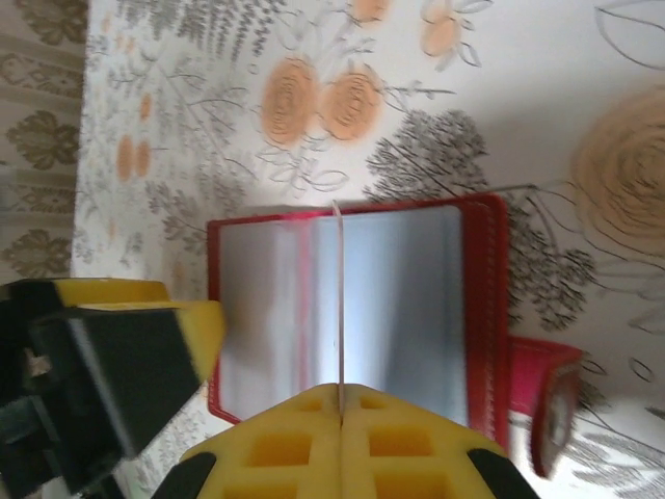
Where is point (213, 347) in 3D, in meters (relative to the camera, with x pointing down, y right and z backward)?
(0.045, -0.055, -0.183)

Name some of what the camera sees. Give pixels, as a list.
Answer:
- thin credit card (341, 304)

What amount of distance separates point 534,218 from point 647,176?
0.027 meters

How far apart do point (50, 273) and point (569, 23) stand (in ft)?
1.980

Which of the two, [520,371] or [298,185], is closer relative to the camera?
[520,371]

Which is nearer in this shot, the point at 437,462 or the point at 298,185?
the point at 437,462

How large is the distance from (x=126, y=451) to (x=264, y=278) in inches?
3.51

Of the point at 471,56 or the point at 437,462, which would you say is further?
the point at 471,56

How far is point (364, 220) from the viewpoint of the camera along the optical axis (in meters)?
0.155

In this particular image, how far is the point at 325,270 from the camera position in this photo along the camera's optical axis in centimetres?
16.8

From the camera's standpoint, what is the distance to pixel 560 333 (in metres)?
0.108

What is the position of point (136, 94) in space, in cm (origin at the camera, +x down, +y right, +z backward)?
(-12.4, -15.9, -32.1)

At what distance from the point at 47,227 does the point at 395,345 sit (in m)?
0.527

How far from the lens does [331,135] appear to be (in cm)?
16.8

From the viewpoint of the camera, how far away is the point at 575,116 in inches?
4.15

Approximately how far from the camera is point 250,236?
0.668ft

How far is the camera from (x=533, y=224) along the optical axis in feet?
0.370

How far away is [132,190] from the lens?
327 mm
